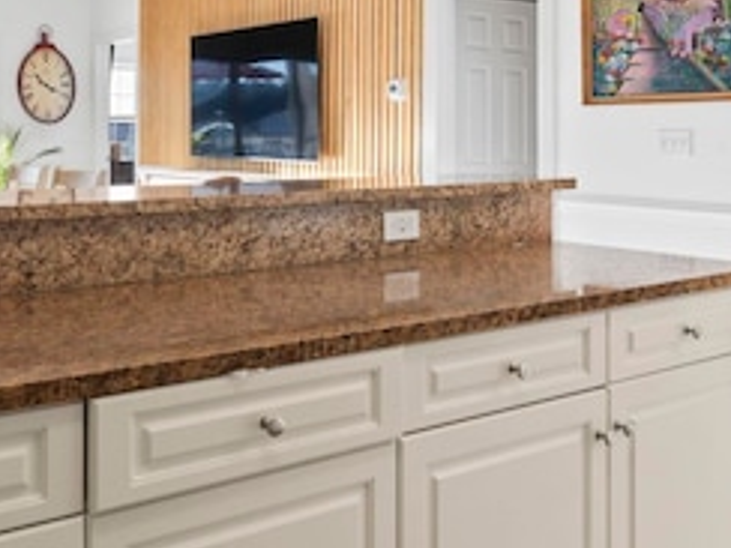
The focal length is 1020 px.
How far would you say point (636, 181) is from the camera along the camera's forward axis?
4454 millimetres

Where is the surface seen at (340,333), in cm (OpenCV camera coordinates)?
(-4, 8, 153)

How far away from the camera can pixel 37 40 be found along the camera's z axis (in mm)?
8435

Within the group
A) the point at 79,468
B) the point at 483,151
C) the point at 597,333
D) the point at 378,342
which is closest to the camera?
the point at 79,468

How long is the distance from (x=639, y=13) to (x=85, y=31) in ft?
19.0

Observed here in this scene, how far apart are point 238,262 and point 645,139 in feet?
9.07

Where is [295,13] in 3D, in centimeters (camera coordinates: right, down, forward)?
(-45, -165, 629)

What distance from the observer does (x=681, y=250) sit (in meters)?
4.33

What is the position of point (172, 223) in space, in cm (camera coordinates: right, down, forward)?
(-39, -10, 200)

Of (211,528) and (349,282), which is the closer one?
(211,528)

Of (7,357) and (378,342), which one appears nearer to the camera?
(7,357)

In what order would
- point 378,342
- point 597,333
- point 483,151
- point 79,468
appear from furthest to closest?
point 483,151 → point 597,333 → point 378,342 → point 79,468

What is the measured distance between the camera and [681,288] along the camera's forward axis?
2.09 meters

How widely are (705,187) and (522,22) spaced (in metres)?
2.04

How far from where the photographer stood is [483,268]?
2.25 m

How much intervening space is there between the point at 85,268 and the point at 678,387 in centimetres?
119

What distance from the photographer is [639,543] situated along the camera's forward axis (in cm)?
208

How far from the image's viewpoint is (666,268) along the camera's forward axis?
2.29m

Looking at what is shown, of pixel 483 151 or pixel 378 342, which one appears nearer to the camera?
pixel 378 342

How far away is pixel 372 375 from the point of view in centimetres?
159

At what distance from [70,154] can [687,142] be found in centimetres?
599

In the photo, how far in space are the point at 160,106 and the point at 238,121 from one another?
120cm

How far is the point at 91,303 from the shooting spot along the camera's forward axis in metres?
1.74
